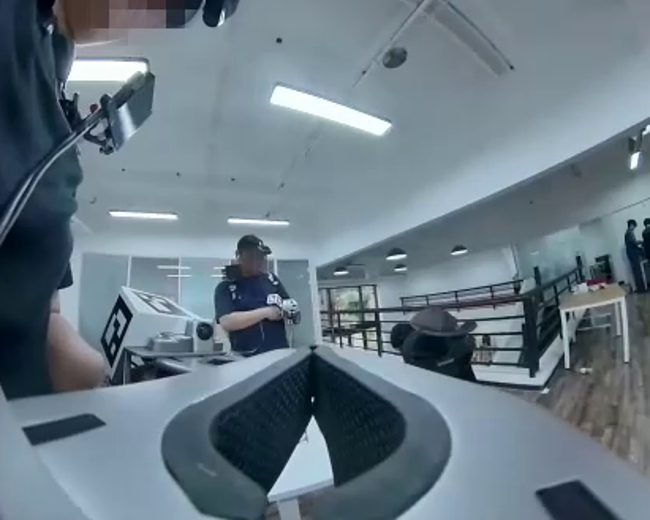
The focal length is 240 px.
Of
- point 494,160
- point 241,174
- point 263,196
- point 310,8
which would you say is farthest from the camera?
point 263,196

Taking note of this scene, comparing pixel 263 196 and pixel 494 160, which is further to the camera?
pixel 263 196

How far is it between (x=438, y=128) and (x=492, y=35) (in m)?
1.404

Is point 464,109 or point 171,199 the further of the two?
point 171,199

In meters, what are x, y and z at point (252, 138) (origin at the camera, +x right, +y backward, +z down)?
(-1.093, -3.180, -1.815)

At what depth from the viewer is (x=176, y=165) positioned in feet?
11.440

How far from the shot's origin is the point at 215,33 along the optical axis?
1526 mm

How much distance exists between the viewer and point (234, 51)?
5.786ft

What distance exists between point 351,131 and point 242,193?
287.9cm

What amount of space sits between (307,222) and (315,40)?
4.298 meters

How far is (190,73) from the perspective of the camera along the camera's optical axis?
191.0cm

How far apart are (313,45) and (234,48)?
813mm

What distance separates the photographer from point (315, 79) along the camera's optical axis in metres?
2.282

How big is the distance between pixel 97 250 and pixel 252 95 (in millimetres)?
4521

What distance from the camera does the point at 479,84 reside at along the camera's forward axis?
2151 mm

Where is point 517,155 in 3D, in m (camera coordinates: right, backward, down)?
(2.085, -2.005, -1.044)

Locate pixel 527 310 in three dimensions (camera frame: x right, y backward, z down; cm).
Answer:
(214.0, -212.4, 59.5)

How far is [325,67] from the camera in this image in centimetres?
211.7

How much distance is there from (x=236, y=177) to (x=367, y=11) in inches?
139.09

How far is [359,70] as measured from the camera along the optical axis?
2178mm

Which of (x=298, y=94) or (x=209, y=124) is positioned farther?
(x=209, y=124)

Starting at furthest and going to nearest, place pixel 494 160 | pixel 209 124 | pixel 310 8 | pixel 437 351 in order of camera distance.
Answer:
pixel 209 124 > pixel 494 160 > pixel 310 8 > pixel 437 351

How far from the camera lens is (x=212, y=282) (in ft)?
15.472
